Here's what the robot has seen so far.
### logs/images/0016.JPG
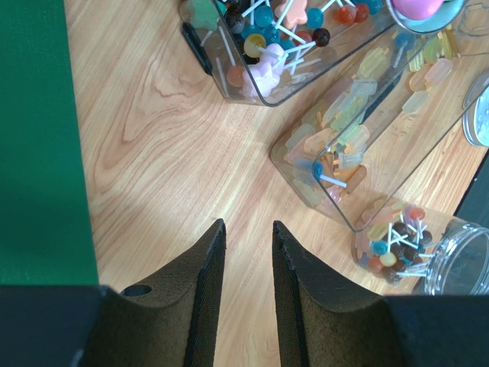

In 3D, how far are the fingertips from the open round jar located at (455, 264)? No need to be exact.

23 centimetres

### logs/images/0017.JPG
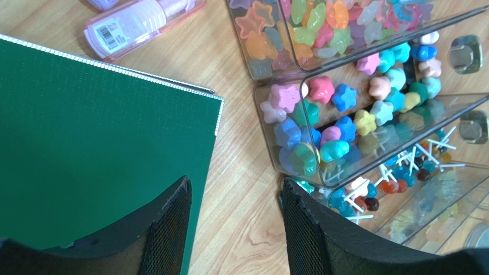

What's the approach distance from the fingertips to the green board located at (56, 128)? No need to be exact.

3 centimetres

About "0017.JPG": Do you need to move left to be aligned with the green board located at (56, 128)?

Yes

